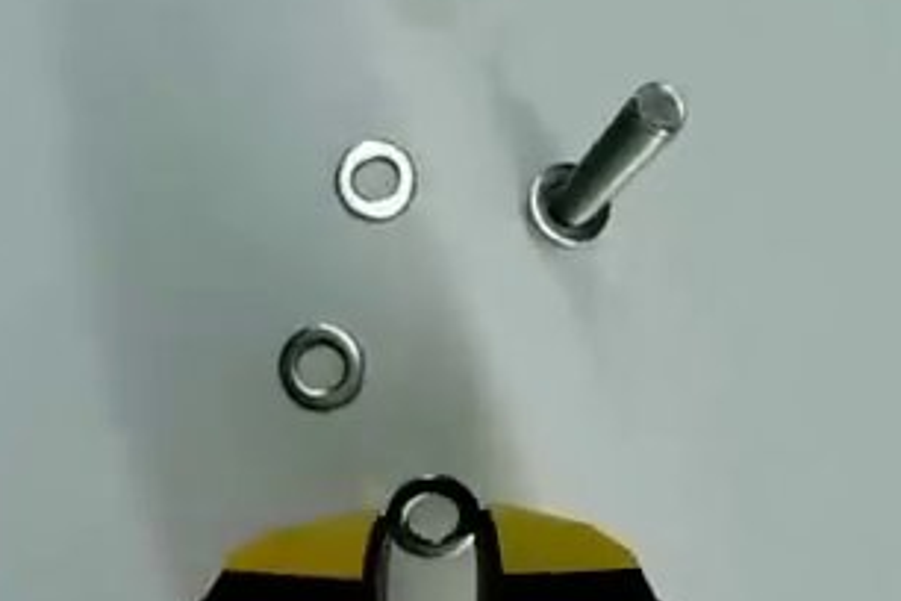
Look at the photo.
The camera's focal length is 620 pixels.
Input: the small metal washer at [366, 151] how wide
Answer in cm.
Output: About 1.8 cm.
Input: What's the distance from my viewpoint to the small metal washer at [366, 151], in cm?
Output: About 14.7 cm.
